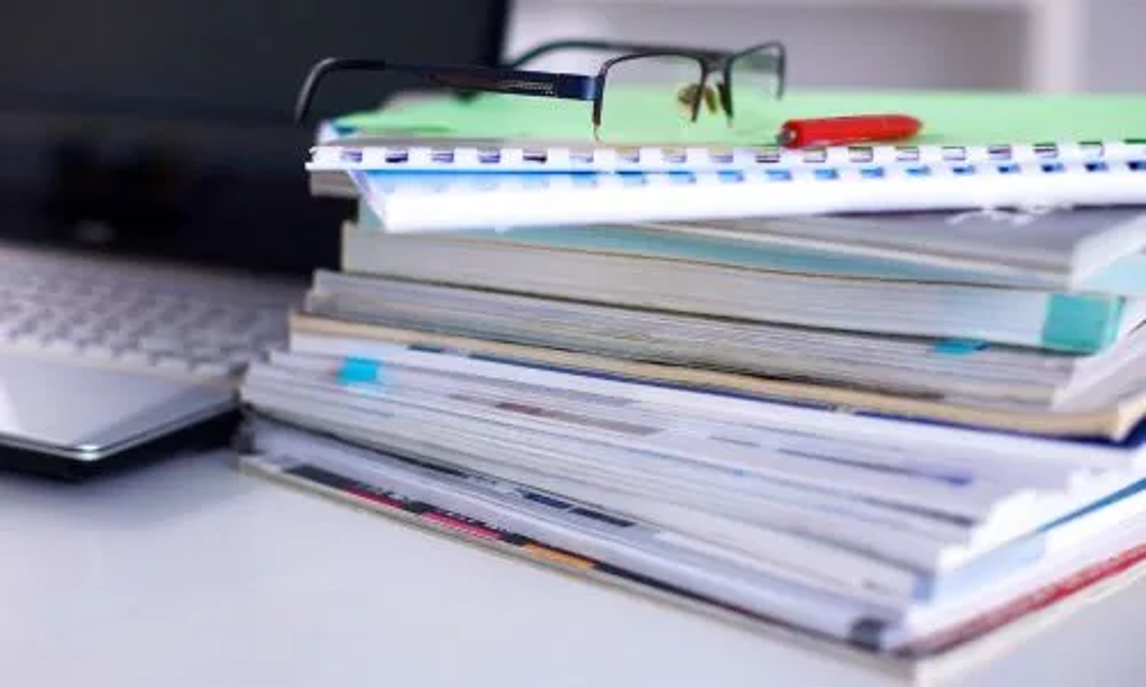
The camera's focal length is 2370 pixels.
How far away from the viewer does the red pen at column 846, row 131 sit (centimetres)? Digits only. -> 74.1
How far from the camera would you say the glasses lens at column 656, row 101 is (centimetres)? Digits only. -> 89.8
In this picture, how far from the camera is the spot at pixel column 448, row 262 (centimetres)? Digits only. -> 77.9
How far back from the lens is the glasses frame at column 555, row 81 (centimetres)? Digits only. -> 72.6
What's the depth to the spot at pixel column 1099, row 562 (centimetres)? Digits only. -> 70.3
whether the spot at pixel column 906, row 207 is farther from the viewer than the spot at pixel column 58, row 111
Write 1 for yes and 0 for no. -> 0
Find the real distance, not the image one, between the glasses frame at column 555, row 81 and the glasses lens at column 656, row 101. [centimetres] Digits only. -> 17.6
